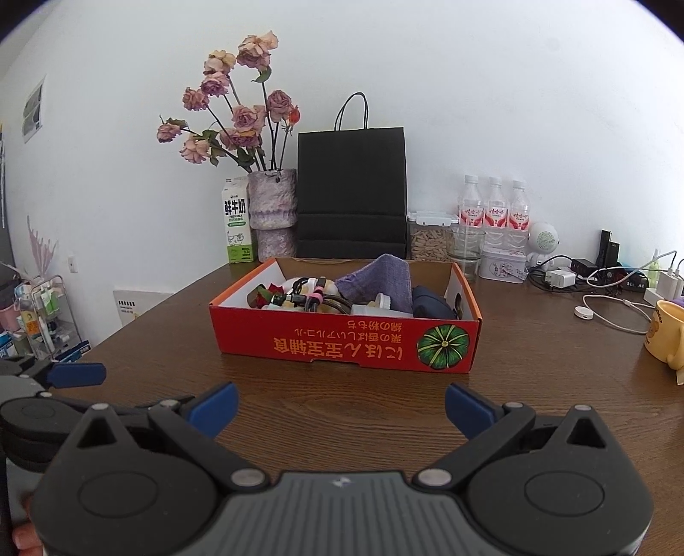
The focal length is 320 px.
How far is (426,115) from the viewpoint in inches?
26.28

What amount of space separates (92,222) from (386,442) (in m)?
1.512

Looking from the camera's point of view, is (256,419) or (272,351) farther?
(272,351)

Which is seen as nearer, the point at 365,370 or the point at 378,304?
the point at 365,370

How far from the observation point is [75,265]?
1.214 m

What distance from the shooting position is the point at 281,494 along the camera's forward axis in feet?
0.165

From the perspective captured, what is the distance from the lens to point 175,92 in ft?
2.538

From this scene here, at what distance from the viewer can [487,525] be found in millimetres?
40

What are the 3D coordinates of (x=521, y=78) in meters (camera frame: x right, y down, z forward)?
(0.456, -0.587, 0.555)

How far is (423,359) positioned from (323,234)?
474 millimetres

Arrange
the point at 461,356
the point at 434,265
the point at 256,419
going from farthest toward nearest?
the point at 434,265
the point at 461,356
the point at 256,419

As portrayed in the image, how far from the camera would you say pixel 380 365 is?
37.1 cm

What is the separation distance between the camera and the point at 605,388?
0.293 m

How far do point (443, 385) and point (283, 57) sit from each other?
0.900 m

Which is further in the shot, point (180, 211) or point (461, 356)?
point (180, 211)

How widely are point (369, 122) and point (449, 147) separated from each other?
0.210 metres

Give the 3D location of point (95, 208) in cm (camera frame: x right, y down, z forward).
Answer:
(-109.4, -44.1, 103.9)

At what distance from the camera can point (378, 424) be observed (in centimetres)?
29.1

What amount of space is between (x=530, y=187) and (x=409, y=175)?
322 mm

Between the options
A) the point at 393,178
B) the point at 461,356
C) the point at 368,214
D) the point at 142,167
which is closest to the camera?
the point at 461,356

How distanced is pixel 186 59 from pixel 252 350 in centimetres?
102.3

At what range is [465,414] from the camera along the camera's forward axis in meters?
0.108

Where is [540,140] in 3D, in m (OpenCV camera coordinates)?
(0.502, -0.427, 0.613)
